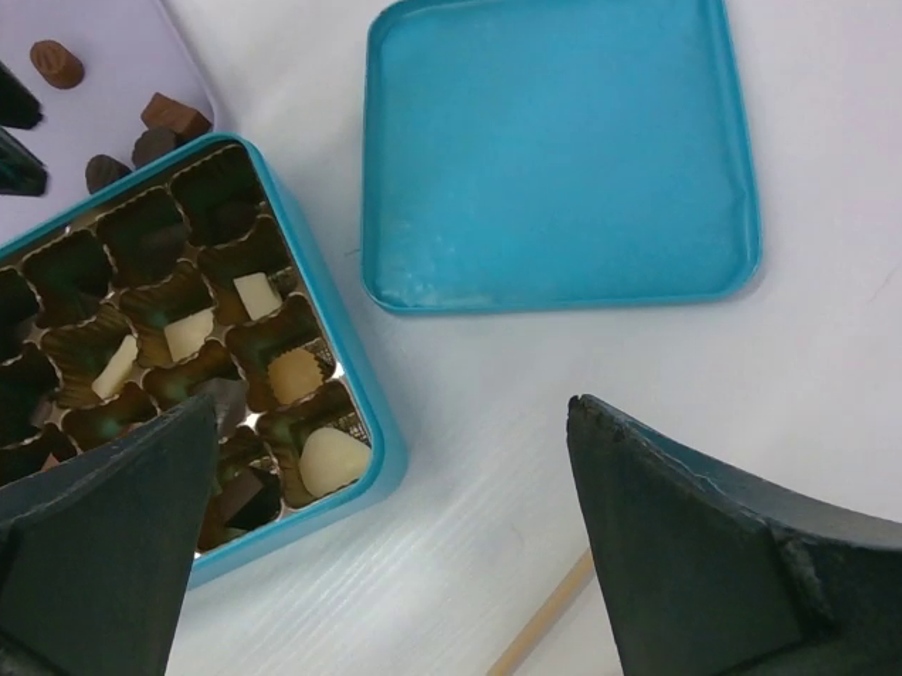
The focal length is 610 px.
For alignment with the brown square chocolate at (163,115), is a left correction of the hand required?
Yes.
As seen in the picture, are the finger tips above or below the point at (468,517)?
Above.
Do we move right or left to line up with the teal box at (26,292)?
Left.
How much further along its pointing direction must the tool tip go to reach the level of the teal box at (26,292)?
5.2 inches.
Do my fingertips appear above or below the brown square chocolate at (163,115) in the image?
Below.
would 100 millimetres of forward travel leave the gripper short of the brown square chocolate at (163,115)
Yes.
